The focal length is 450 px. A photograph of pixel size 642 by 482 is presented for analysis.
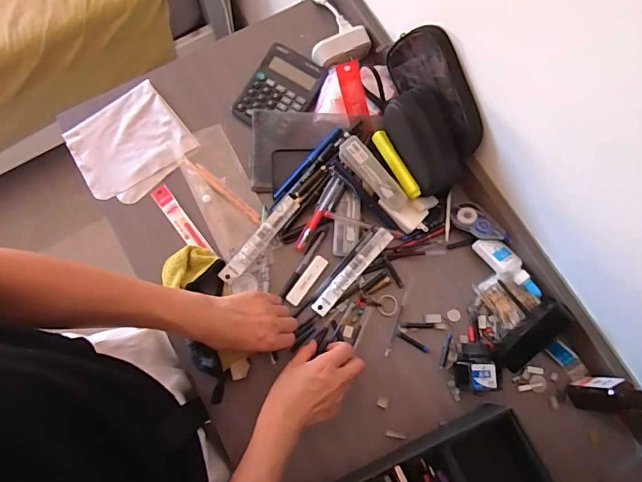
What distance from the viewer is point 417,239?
0.658 m

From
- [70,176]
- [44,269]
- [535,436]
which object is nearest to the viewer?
[44,269]

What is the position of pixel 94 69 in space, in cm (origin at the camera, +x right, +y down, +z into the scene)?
(-63.1, -47.6, 124.9)

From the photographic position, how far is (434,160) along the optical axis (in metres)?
0.609

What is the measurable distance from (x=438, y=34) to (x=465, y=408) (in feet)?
1.621

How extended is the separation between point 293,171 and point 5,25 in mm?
934

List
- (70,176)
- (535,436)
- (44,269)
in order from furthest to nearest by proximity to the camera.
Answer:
1. (70,176)
2. (535,436)
3. (44,269)

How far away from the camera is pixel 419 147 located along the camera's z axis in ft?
2.033

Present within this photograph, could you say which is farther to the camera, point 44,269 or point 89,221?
point 89,221

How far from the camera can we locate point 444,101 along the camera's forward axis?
1.963ft

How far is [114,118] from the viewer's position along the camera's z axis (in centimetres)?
69.0

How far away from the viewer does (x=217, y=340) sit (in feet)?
1.703

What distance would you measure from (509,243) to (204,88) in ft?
1.777

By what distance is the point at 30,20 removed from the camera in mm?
1090

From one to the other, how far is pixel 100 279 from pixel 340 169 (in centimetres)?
34.7

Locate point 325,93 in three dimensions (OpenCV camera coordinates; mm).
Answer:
(7, -225, 690)

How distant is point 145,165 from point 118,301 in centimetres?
27.9

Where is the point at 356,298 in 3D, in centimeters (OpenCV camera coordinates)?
(5.0, 8.1, 63.6)

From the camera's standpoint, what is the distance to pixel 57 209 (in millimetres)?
1557

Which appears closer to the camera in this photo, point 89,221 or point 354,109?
point 354,109

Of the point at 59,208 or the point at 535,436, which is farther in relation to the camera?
the point at 59,208

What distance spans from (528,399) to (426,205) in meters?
0.301

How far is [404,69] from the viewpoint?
640 mm
